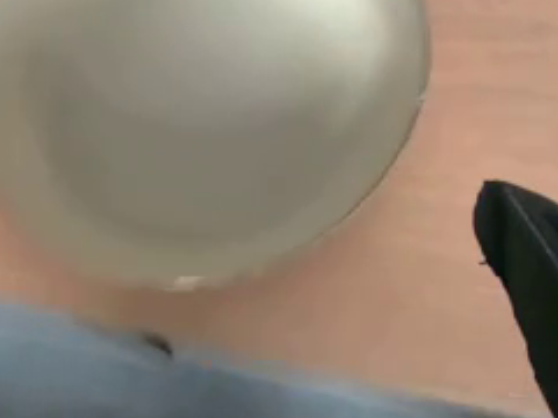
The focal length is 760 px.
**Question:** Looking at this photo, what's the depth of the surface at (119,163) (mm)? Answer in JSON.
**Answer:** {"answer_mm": 245}

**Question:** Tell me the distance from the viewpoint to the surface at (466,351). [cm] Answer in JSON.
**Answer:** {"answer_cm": 22.0}

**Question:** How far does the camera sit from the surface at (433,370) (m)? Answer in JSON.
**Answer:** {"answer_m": 0.218}

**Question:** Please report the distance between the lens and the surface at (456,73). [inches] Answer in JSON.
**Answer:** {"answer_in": 10.0}

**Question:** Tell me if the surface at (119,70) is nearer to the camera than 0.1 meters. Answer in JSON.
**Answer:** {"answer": false}

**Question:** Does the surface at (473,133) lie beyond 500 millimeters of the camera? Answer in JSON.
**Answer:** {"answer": false}

